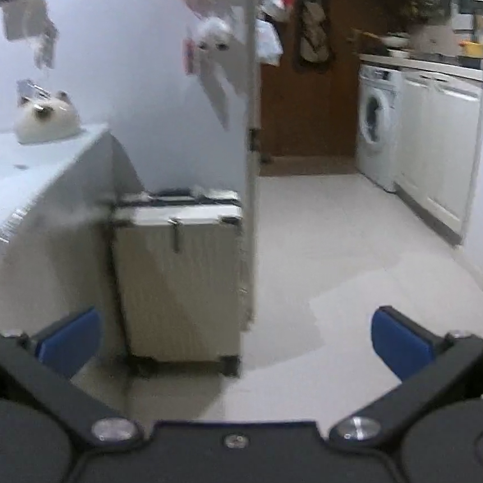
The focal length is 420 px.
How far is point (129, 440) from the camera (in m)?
0.053
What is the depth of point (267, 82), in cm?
318.4
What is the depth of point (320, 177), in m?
3.084
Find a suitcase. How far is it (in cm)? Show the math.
Location: (175, 242)
Endpoints: (118, 285), (240, 282)
Size in pixels = √((240 − 118)² + (285 − 282)²) = 122 px
True size ≈ 33.8 cm
Distance from the camera = focal length × true size ÷ size in pixels = 420 × 33.8 ÷ 122 = 116.4 cm
